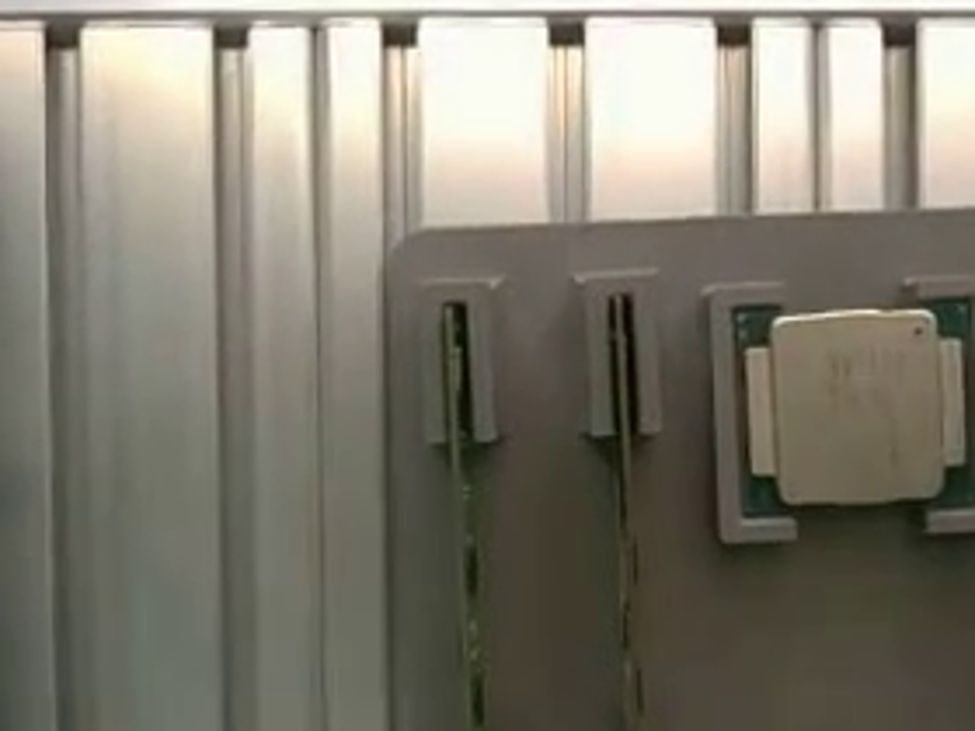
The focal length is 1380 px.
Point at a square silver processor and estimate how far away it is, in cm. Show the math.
Location: (858, 419)
Endpoints: (751, 411), (963, 404)
Size in pixels = √((963 - 751)² + (411 - 404)²) = 212 px
Actual size ≈ 4.8 cm
Distance = focal length × actual size / size in pixels = 1380 × 4.8 / 212 = 31.2 cm
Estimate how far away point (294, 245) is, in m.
0.326
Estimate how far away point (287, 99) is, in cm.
32.5
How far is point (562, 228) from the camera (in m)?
0.320
